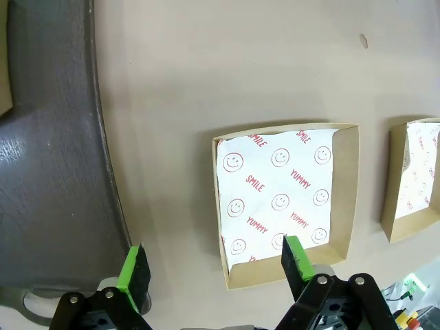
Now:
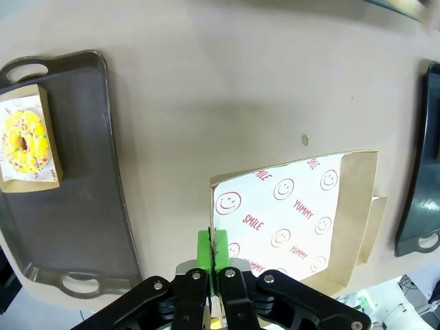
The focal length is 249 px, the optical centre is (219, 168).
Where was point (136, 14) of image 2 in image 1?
out of view
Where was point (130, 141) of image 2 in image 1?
[117, 36]
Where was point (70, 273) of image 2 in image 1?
[34, 287]
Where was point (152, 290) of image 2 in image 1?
on the gripper
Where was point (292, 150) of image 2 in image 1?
[353, 49]
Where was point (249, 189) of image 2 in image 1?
moved
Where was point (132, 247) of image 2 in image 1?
[120, 232]
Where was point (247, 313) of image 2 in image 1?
on the gripper
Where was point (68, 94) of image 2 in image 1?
out of view
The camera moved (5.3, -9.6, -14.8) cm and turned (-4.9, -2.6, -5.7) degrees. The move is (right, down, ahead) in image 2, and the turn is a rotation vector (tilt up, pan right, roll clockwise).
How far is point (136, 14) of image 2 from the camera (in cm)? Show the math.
In image 1: out of view, so can't triangulate
Depth ~ 26.3 cm
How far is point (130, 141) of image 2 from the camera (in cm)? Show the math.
In image 1: (117, 36)
Lens distortion: too large to triangulate
Depth ~ 31.7 cm
